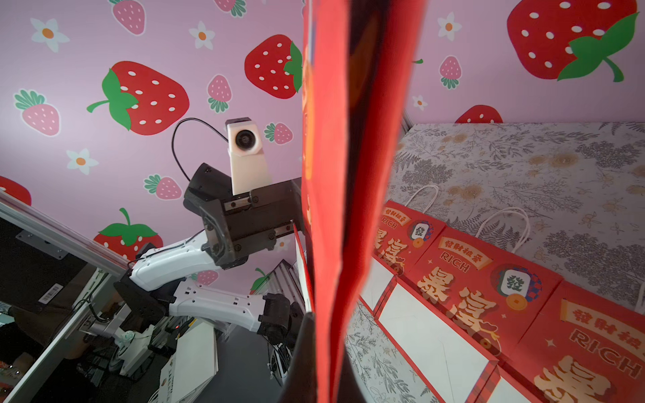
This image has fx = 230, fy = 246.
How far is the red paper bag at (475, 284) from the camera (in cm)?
42.5
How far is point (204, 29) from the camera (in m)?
0.615
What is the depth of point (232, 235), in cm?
27.5
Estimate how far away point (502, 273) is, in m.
0.412
